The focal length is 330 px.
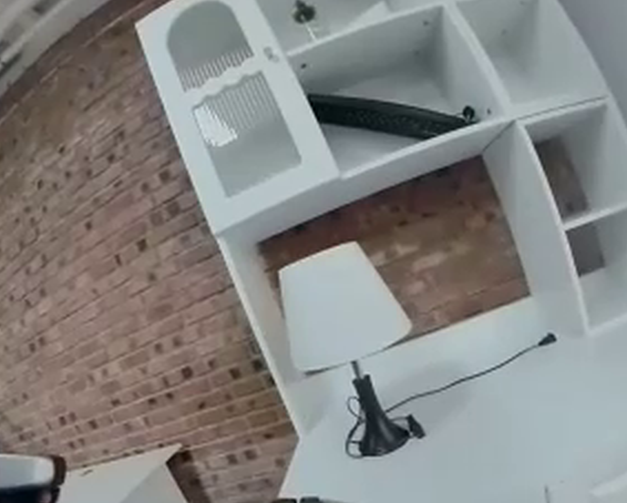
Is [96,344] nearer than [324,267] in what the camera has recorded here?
No

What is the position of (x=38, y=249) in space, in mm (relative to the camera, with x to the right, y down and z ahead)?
(-1115, -68, 1148)

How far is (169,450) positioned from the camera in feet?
3.18

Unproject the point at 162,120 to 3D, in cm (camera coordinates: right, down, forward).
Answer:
(-51.0, -47.2, 111.2)

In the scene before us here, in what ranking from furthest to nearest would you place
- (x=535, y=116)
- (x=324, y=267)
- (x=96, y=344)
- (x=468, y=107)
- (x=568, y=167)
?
(x=96, y=344), (x=568, y=167), (x=468, y=107), (x=535, y=116), (x=324, y=267)

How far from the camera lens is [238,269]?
0.75 meters

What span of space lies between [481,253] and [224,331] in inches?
33.11

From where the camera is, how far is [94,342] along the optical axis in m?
1.09

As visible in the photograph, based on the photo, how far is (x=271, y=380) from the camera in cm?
100.7

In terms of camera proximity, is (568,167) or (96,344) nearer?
(568,167)

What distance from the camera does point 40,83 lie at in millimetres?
1209

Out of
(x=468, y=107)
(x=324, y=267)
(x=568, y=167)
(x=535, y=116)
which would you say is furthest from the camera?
(x=568, y=167)

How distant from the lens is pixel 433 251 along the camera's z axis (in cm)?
98.4

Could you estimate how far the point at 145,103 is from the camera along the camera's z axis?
1128mm

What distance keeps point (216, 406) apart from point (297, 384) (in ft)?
1.40

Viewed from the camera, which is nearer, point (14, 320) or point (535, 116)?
point (535, 116)

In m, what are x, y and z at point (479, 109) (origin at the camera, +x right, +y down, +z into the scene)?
(0.402, -0.362, 0.787)

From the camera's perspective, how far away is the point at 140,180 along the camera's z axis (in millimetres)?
1107

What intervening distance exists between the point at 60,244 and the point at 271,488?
124.2 cm

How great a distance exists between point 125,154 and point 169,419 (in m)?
0.98

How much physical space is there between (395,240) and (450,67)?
494mm

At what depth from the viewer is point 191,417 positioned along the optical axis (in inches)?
40.52

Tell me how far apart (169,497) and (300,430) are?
600 mm
